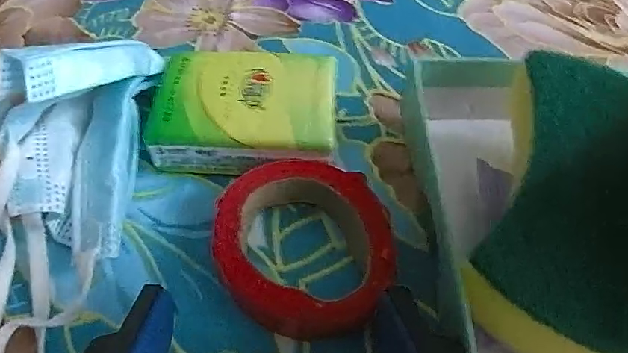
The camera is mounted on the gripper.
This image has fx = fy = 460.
(1) Do you know how wide the tape roll is?
Solution: 2.1 in
(2) How far from the tape roll seen at 290,312 is the green tissue pack seen at 227,113?
Solution: 2.7 in
